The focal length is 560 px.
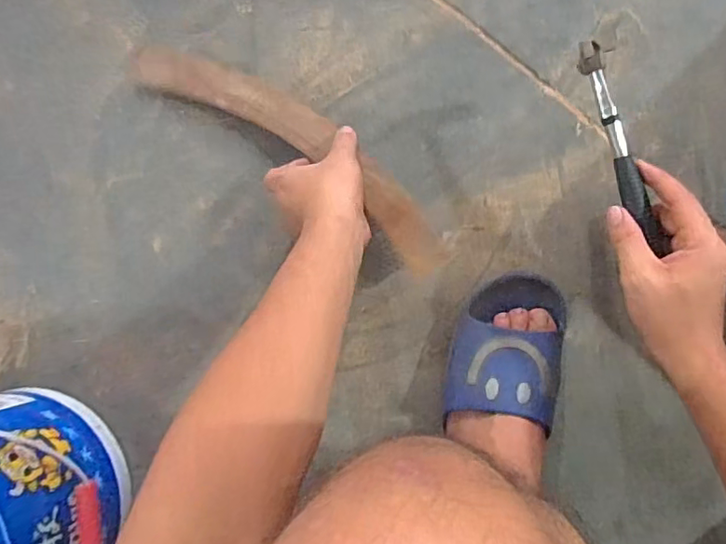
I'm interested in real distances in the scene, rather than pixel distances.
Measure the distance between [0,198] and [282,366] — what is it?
0.547 m

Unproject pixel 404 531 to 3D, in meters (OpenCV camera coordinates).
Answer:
(0.012, 0.072, 0.165)

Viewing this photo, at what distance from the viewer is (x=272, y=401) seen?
36.8 centimetres

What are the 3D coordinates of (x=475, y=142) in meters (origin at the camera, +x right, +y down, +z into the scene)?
(0.129, -0.148, 0.624)

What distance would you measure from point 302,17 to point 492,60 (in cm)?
23.2

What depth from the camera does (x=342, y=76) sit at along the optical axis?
0.647 meters

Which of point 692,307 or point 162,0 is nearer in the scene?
point 692,307

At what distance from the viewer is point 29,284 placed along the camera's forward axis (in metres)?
0.725

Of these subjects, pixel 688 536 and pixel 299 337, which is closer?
pixel 299 337

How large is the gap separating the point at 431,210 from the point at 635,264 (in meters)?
0.246

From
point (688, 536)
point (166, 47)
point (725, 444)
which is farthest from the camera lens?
point (166, 47)

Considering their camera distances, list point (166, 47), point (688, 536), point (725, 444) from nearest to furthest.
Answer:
point (725, 444)
point (688, 536)
point (166, 47)

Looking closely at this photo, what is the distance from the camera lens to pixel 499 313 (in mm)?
597

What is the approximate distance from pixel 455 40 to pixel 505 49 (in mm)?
59

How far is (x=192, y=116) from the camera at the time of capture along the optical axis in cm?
67.6

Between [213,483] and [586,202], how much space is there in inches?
18.35

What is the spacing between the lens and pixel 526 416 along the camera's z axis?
0.542 metres

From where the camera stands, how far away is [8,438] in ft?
1.906

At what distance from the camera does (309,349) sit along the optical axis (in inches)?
16.00

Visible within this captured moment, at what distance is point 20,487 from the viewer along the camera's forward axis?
1.806ft

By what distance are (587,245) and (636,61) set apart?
211mm

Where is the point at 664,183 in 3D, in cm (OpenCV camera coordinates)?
(25.2, -7.4, 44.9)

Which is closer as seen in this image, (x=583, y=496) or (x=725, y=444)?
(x=725, y=444)
